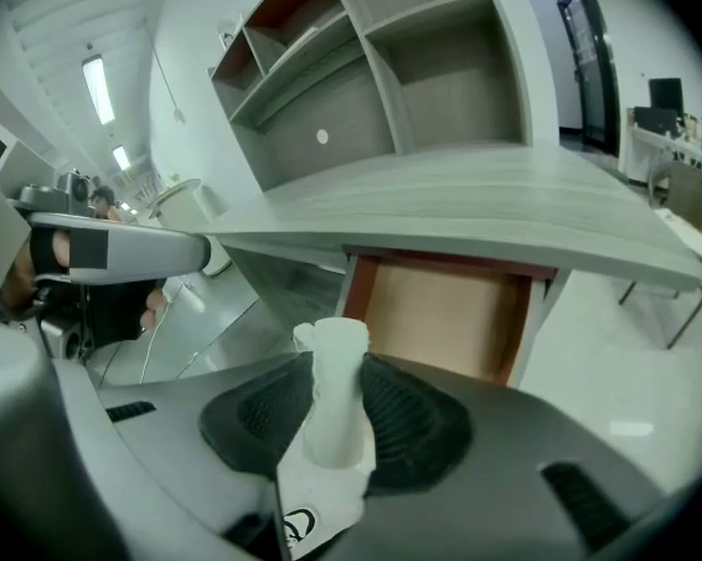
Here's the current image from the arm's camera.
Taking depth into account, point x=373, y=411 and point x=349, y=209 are 16 cm apart.
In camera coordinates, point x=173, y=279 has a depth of 147 cm.
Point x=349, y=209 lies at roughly 17 cm from the camera.
